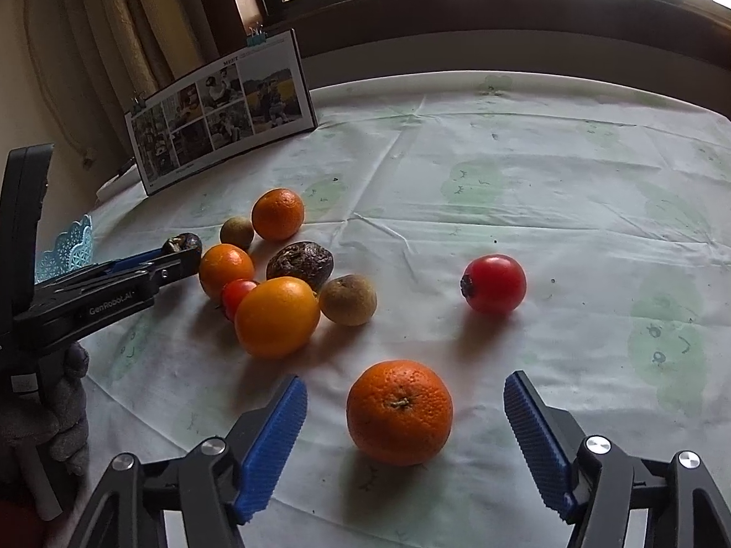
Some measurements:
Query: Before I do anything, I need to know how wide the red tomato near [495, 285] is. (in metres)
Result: 0.030 metres
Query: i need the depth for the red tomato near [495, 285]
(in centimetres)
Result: 14.2 centimetres
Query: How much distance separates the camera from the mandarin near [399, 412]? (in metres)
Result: 0.103 metres
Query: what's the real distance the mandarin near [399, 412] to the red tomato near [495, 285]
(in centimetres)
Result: 6.9 centimetres
